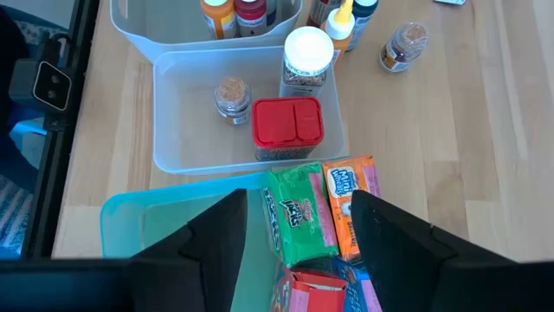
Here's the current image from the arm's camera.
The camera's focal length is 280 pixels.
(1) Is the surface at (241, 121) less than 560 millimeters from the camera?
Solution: Yes
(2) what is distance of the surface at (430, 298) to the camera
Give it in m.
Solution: 0.061
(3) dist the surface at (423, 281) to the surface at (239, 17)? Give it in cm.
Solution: 30.9
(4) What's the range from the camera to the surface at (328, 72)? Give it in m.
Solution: 0.294
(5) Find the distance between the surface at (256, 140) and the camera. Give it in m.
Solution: 0.257
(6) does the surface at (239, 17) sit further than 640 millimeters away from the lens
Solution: No
